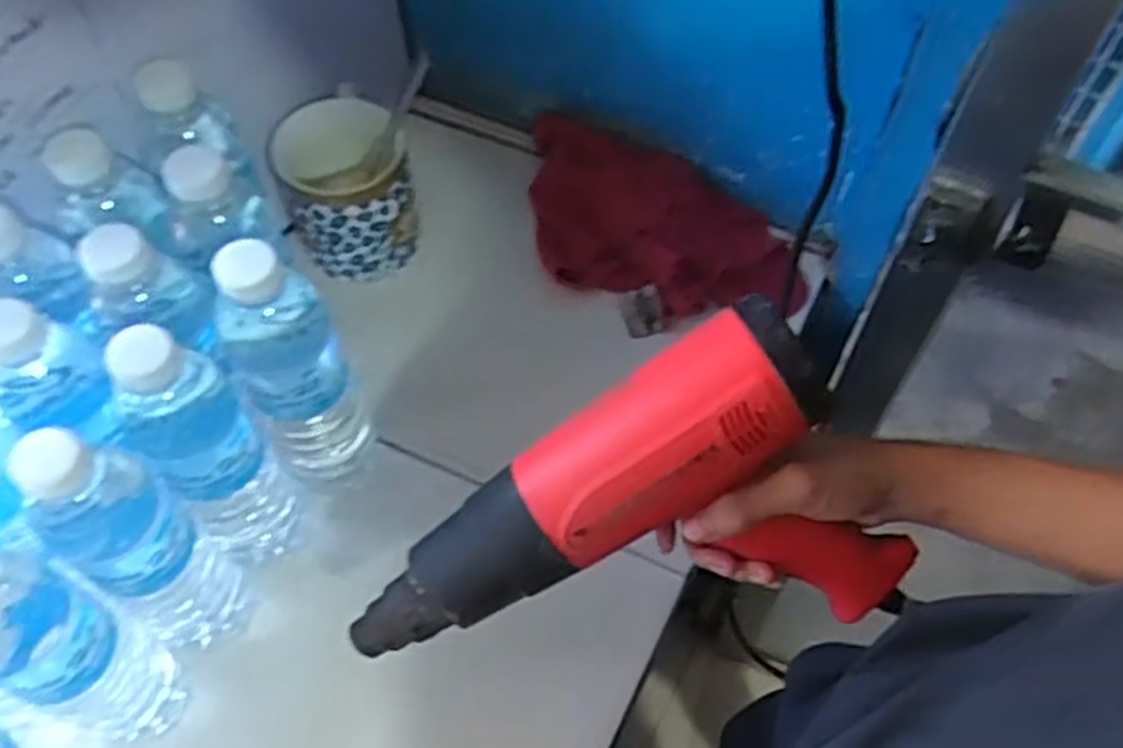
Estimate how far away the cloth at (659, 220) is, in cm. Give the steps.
Opposite edges: (530, 183), (782, 289)
True size ≈ 20.7 cm
Size in the image = √((782 − 530)² + (289 − 183)²) = 273 px
Focal length ≈ 940 px
Depth = focal length × true size / size in the image = 940 × 20.7 / 273 = 71.3 cm
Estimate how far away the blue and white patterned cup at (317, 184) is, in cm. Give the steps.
Opposite edges: (344, 93), (344, 280)
True size ≈ 13.5 cm
Size in the image = 280 − 93 = 187 px
Depth = focal length × true size / size in the image = 940 × 13.5 / 187 = 67.9 cm
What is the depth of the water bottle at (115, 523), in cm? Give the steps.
Opposite edges: (14, 444), (245, 620)
True size ≈ 15.6 cm
Size in the image = √((245 − 14)² + (620 − 444)²) = 290 px
Depth = focal length × true size / size in the image = 940 × 15.6 / 290 = 50.6 cm
